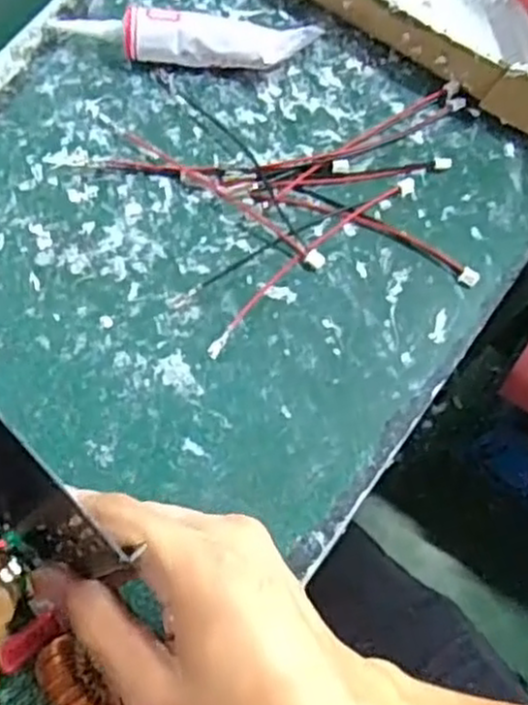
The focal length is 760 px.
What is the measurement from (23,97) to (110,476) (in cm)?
20.4

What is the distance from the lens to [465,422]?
1.112 meters

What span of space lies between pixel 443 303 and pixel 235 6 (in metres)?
0.201

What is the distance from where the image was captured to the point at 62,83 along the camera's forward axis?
0.399 metres

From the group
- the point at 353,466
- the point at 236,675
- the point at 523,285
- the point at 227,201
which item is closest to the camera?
the point at 236,675

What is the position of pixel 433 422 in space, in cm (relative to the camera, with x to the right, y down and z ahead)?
(25.2, 10.4, 112.5)

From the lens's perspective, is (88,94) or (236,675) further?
(88,94)

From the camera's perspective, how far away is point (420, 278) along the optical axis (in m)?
0.373

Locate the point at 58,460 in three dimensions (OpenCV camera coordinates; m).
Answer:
(-0.093, 0.049, 0.343)

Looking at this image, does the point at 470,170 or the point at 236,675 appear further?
the point at 470,170

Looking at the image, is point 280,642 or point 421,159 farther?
point 421,159

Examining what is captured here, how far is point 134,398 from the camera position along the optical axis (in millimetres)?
352

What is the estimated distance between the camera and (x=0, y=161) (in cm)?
38.5

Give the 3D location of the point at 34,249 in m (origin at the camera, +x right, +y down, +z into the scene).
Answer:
(-0.113, -0.050, 0.373)

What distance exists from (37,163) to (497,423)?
85.5 centimetres

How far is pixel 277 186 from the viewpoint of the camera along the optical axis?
383mm

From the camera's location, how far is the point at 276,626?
24.4 centimetres

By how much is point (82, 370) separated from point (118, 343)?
21mm

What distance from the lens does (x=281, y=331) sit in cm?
36.3

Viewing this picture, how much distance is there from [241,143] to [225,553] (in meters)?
0.230

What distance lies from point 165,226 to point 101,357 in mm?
74

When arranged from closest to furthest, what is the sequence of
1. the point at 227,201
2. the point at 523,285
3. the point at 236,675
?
the point at 236,675
the point at 227,201
the point at 523,285

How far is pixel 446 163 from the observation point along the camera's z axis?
38.8cm
